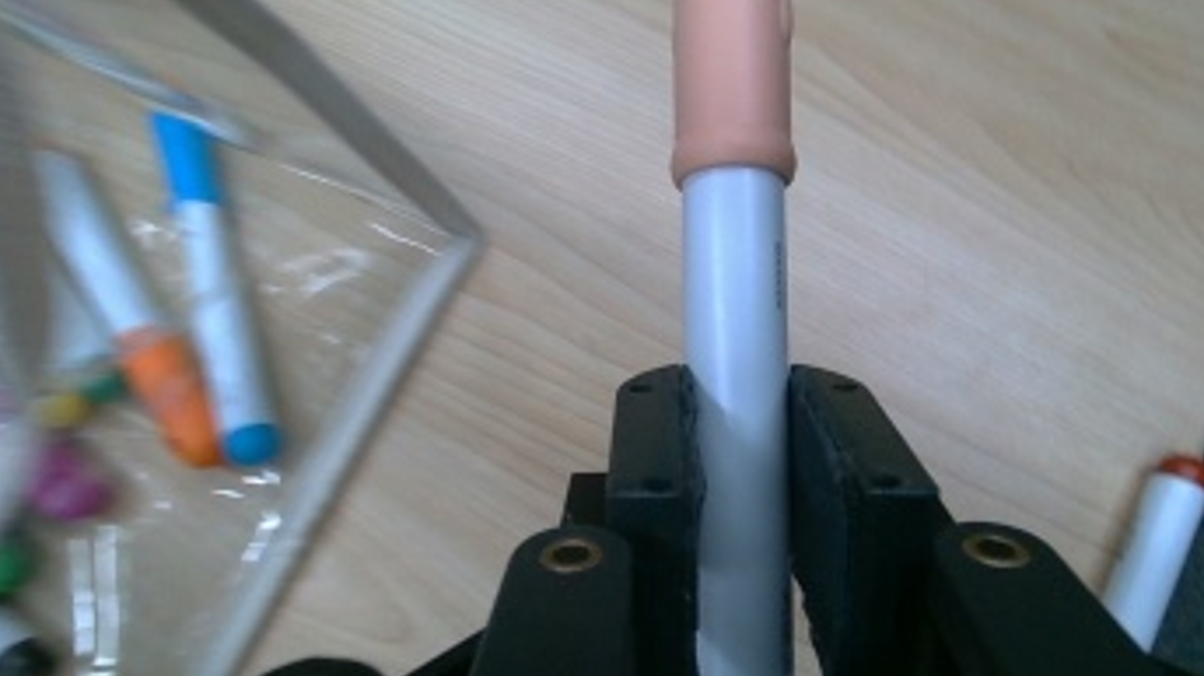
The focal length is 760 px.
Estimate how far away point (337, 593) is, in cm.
22.6
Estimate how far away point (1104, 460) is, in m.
0.229
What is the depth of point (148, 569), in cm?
22.9
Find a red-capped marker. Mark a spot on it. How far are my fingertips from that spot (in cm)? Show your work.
Where the fingertips would meet: pixel (730, 419), depth ≈ 11.2 cm
Red-capped marker: pixel (1174, 495), depth ≈ 21.0 cm
Forward = object depth − fingertip depth = 21.0 − 11.2 = 9.8 cm
Right of the fingertips ≈ 13.1 cm
Down from the fingertips ≈ 2.7 cm
Total distance = √(forward² + right² + down²) = √(9.8² + 13.1² + 2.7²) = 16.6 cm
